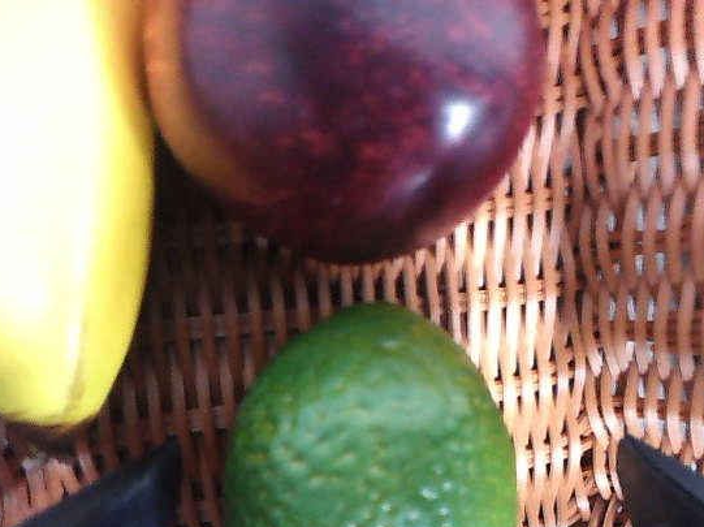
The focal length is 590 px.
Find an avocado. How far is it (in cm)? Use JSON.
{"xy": [372, 475], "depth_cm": 9.8}
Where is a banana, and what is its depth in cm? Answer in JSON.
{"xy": [54, 195], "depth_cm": 9.4}
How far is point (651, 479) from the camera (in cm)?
10.5
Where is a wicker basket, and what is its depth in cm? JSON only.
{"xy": [652, 260], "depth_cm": 13.6}
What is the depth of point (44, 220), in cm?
9.4
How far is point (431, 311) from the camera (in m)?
0.150
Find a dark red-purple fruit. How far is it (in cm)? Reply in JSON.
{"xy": [353, 117], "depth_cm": 8.3}
